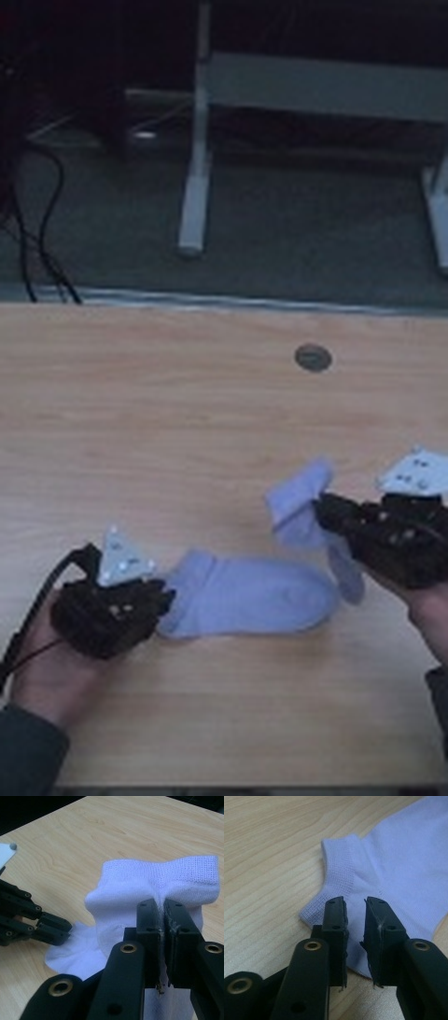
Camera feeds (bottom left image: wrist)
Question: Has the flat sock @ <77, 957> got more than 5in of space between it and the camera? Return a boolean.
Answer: True

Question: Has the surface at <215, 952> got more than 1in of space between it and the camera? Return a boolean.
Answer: True

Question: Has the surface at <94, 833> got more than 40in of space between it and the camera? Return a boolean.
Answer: False

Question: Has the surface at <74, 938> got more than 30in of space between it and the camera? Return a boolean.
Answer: False

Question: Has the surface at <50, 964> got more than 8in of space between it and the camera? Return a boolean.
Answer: True

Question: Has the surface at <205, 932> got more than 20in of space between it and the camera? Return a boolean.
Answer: False

